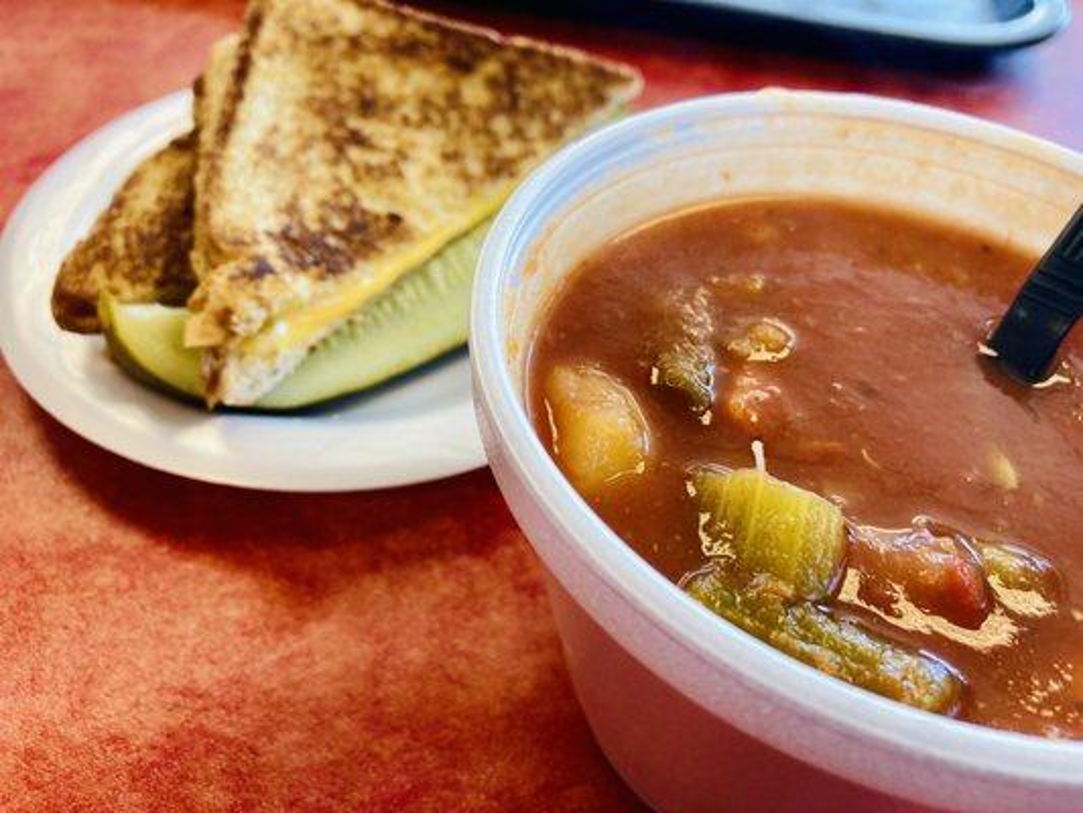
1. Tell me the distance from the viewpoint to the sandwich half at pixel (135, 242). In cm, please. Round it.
Estimated at 45 centimeters.
